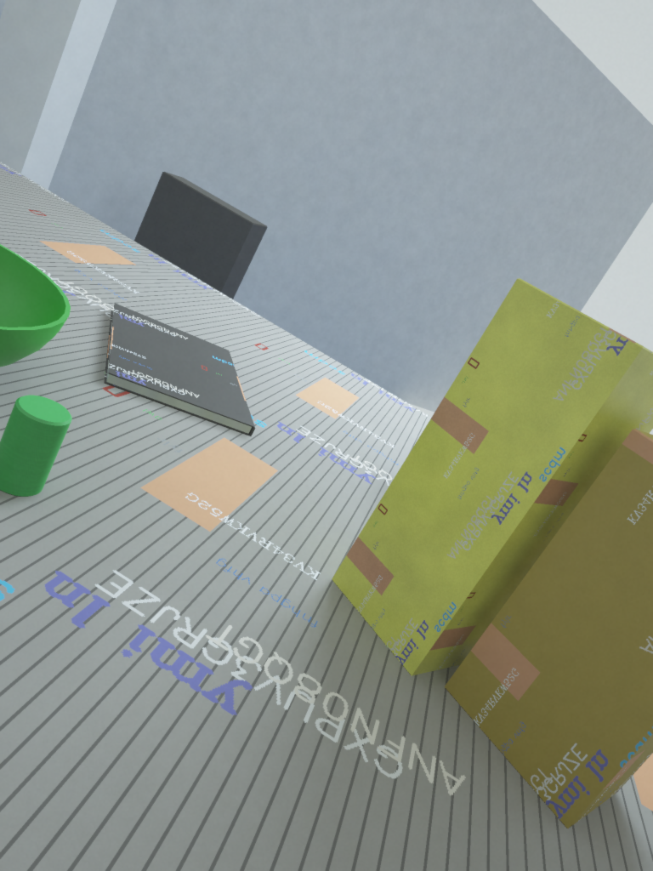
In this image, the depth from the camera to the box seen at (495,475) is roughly 34 centimetres.
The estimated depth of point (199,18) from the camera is 316 centimetres.
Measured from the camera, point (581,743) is 32 centimetres away.
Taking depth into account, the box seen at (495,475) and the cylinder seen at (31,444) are 23 centimetres apart.
